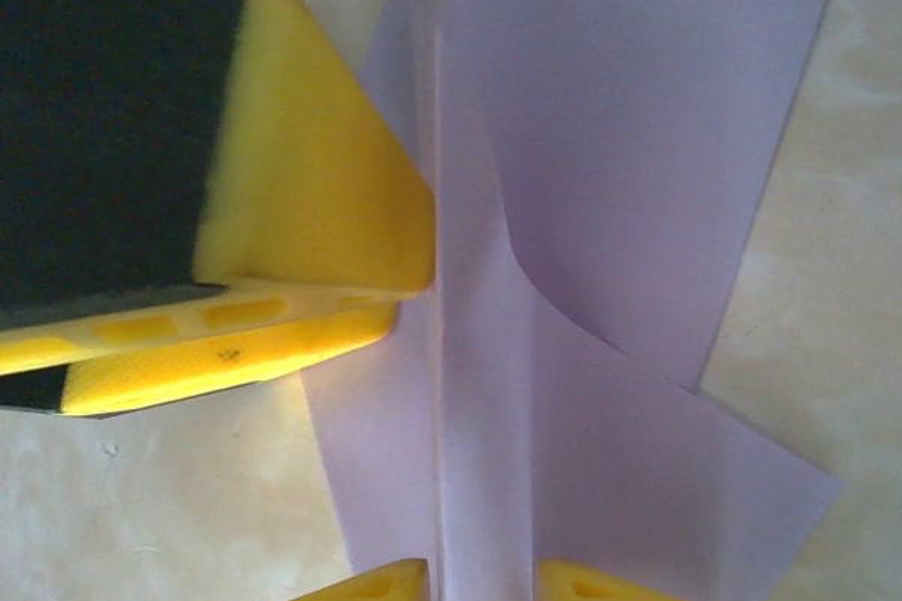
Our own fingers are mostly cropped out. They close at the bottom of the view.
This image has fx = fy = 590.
Input: Which way to the pale lavender paper at (555, 445) from the tool tip, left or right?
Output: Right
Input: How far are the tips of the gripper jaws from the part-folded lavender paper at (528, 423)?
Output: 1.2 inches
Input: Tell me whether the pale lavender paper at (555, 445) is above or below the gripper axis in the wrist view, and how far.
Output: Up by 0.6 inches
Input: What is the remaining forward travel for the fingers to reach the pale lavender paper at (555, 445)?
Output: 0.7 inches
